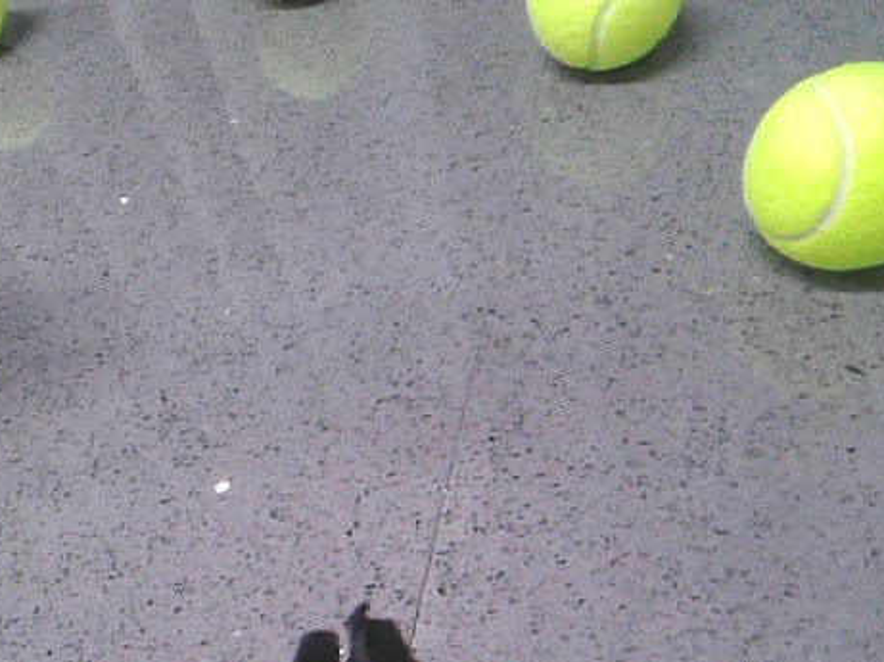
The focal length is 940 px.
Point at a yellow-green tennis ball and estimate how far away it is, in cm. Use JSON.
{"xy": [848, 162], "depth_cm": 29.4}
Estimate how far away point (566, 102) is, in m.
0.438
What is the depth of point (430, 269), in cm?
38.1
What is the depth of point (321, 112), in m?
0.483
